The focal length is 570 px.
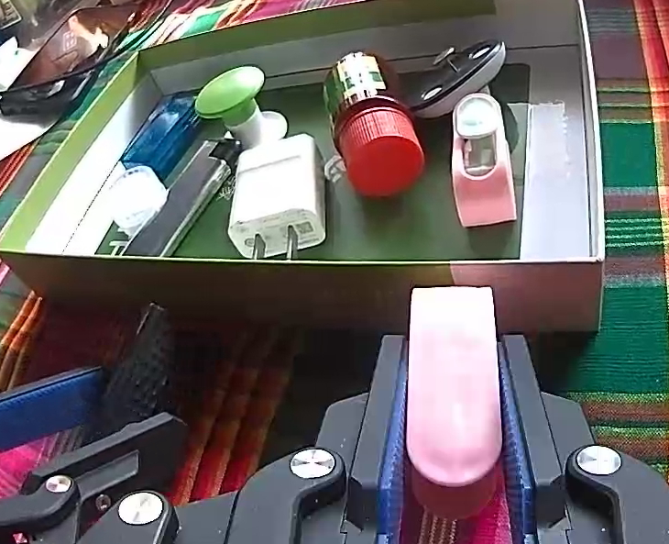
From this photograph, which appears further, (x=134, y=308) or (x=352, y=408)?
(x=134, y=308)

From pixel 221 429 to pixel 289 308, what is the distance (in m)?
0.045

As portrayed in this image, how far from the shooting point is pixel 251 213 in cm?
19.4

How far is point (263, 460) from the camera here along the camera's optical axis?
0.163 m

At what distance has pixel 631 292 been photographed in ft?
0.493

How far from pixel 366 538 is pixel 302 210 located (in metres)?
0.131

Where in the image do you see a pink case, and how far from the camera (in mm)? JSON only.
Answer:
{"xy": [453, 386], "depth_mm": 104}

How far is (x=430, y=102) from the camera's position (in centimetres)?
20.1

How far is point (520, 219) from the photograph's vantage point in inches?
7.04

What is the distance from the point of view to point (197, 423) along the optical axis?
0.586 ft

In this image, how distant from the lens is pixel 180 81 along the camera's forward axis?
12.02 inches

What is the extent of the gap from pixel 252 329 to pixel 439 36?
153 mm

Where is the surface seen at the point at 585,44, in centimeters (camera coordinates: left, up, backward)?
(-8.5, 7.9, -17.1)

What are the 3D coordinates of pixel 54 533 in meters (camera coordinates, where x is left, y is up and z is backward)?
(0.068, -0.061, -0.111)

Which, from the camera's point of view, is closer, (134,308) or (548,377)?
(548,377)

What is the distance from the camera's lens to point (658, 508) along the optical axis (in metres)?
0.064

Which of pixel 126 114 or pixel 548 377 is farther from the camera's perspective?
pixel 126 114

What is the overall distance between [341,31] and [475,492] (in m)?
0.219
